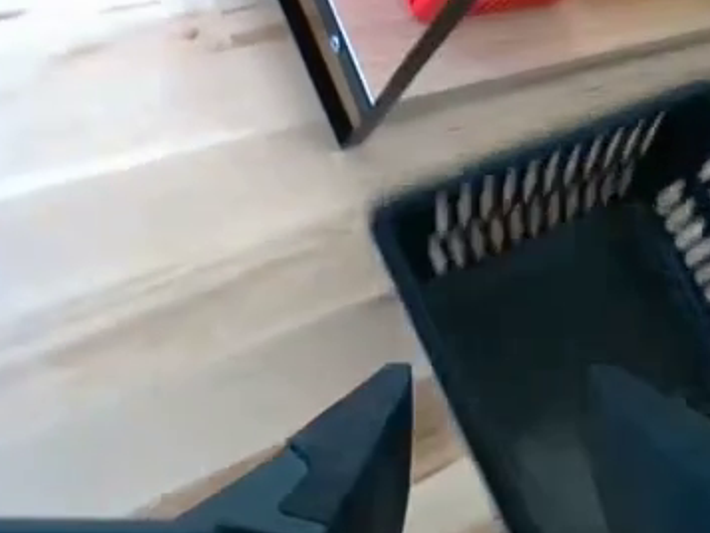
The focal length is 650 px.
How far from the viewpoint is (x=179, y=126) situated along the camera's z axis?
0.304 m

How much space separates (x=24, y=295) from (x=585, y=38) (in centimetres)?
28.3

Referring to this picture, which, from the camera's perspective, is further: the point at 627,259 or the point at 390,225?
the point at 627,259

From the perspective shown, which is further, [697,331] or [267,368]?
[697,331]

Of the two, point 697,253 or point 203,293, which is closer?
point 203,293

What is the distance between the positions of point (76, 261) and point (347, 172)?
0.406 ft

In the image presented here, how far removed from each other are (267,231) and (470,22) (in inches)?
5.36

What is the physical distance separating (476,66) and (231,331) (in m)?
0.164

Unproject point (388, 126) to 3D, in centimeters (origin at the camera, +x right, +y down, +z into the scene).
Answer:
(1.8, -7.1, 33.2)

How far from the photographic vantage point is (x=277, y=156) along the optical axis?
31.3 centimetres

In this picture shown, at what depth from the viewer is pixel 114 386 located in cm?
27.4

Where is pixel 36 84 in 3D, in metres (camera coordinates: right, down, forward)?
(-0.131, -0.076, 0.293)

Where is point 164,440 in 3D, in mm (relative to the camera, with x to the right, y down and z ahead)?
(-76, 71, 274)

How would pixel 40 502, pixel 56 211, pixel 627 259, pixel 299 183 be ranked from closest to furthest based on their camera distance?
pixel 40 502
pixel 56 211
pixel 299 183
pixel 627 259

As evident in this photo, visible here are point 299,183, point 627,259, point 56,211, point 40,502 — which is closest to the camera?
point 40,502

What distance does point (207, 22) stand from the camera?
12.56 inches

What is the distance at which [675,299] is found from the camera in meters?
0.354

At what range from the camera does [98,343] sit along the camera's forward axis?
27.7 centimetres

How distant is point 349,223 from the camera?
315mm

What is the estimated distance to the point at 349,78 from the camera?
288 mm

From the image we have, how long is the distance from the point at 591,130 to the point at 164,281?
20.5 cm

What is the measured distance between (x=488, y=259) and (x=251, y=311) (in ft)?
0.402

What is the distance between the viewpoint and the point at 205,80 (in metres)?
0.313
